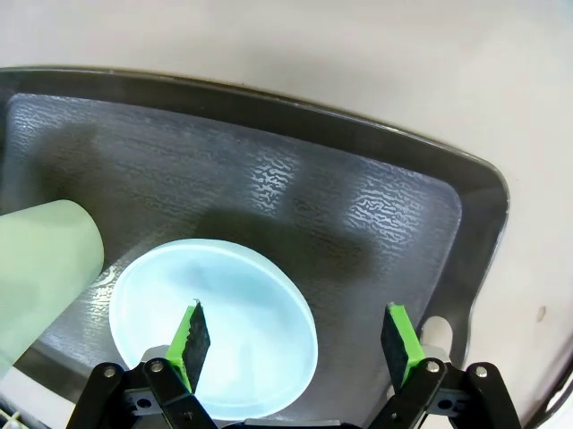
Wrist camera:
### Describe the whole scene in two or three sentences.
A dark tray with a textured, shiny bottom sits on a pale surface, holding a light blue bowl and a pale green rounded object, possibly a cup, at the left. Two black gripper fingers with bright green pads reach in from the bottom of the view, one of them over the bowl.

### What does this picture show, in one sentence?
It shows a robot gripper with black and green fingers above a dark tray that holds a light blue bowl and a pale green object.

### Which is the far one, the point at <175, 282> or the dark brown tray at pixel <357, 196>?
The dark brown tray at pixel <357, 196>

